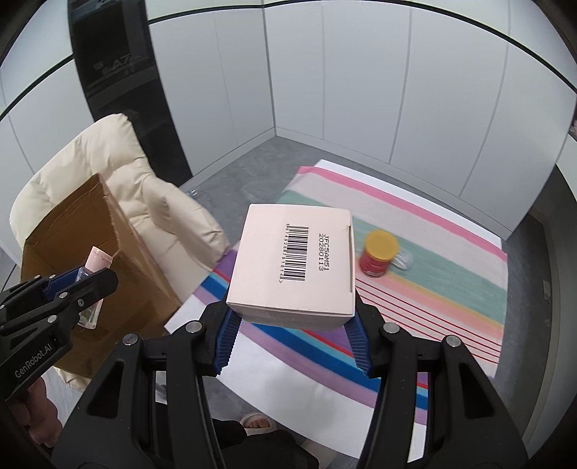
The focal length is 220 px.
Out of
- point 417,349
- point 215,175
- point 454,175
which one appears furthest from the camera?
point 215,175

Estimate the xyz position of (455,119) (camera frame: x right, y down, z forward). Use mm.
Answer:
(788, -507, 740)

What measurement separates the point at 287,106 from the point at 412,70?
0.88 meters

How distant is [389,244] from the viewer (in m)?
0.32

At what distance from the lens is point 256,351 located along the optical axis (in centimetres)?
28.4

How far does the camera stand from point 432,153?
0.94 m

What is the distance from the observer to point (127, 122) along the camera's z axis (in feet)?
1.48

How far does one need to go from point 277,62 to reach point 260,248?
1.50 m

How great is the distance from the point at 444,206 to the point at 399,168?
351mm

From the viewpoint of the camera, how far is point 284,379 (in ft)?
0.84

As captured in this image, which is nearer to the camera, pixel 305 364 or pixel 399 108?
pixel 305 364

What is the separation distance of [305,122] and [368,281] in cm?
129.9

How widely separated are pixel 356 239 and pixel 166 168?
1078 mm

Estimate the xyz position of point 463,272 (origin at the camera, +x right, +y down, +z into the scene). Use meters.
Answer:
(0.341, 0.089, 0.331)

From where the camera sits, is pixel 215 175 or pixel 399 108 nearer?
pixel 399 108

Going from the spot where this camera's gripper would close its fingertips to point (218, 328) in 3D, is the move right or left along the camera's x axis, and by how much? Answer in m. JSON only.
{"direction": "left", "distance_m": 0.029}

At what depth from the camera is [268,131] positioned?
1545 millimetres

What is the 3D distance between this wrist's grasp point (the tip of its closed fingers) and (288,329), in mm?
209

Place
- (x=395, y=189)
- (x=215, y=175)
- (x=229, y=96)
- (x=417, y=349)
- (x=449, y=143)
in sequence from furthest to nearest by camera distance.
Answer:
1. (x=215, y=175)
2. (x=229, y=96)
3. (x=449, y=143)
4. (x=395, y=189)
5. (x=417, y=349)

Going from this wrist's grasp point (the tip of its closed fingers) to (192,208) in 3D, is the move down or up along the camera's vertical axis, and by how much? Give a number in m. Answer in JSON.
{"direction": "up", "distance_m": 0.071}

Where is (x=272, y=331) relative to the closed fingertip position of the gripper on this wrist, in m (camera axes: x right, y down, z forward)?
(-0.026, 0.118, 0.176)

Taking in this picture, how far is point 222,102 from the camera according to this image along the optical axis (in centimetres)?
112.0

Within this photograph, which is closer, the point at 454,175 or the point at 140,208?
the point at 140,208

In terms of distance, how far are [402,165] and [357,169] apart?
0.28 meters

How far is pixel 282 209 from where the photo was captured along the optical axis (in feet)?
0.35

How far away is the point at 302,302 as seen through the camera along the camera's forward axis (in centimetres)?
8.2

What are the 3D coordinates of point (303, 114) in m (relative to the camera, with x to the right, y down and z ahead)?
(0.094, -0.742, 1.339)
